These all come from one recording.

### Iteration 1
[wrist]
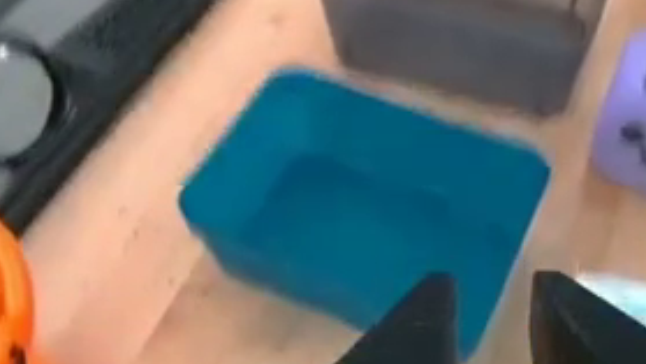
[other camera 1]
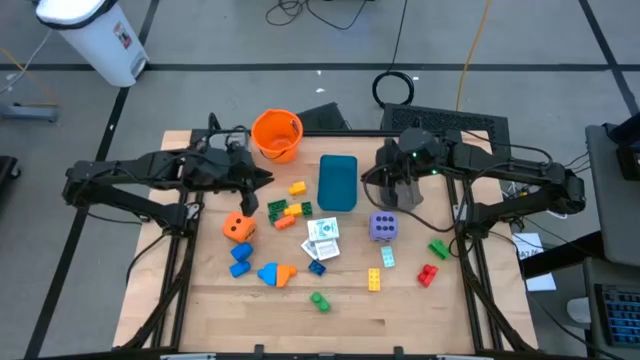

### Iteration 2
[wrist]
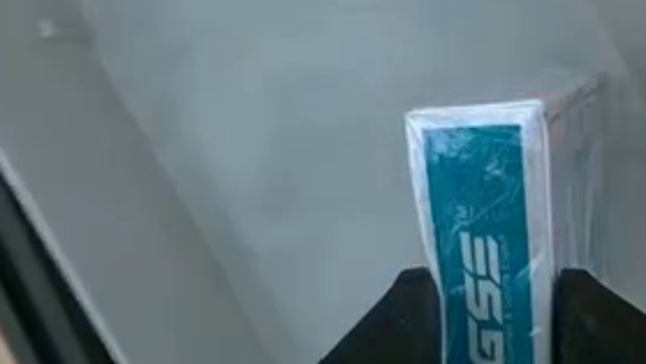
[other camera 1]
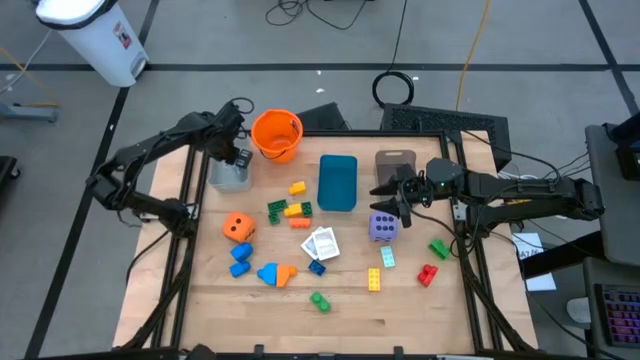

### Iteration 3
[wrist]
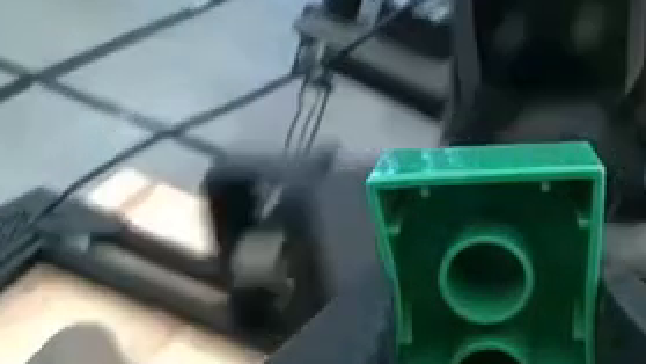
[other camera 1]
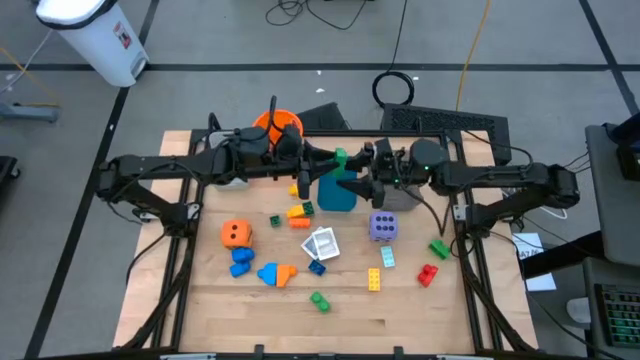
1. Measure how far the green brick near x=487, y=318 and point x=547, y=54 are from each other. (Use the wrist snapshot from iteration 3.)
11.3 cm
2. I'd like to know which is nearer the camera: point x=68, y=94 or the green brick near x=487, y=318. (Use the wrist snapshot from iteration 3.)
the green brick near x=487, y=318
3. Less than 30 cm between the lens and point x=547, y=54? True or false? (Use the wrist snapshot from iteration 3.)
true
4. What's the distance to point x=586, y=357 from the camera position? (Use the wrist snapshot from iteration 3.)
9.7 cm
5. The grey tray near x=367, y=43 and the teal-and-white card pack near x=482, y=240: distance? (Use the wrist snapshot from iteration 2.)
10.5 cm
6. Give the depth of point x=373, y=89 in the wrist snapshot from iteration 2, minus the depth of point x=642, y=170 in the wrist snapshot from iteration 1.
-26.4 cm
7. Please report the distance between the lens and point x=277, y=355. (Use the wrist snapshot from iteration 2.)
20.4 cm
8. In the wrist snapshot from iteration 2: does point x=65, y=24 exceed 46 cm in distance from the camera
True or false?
false
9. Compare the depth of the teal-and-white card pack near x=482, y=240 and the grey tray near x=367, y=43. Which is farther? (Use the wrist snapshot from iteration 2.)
the grey tray
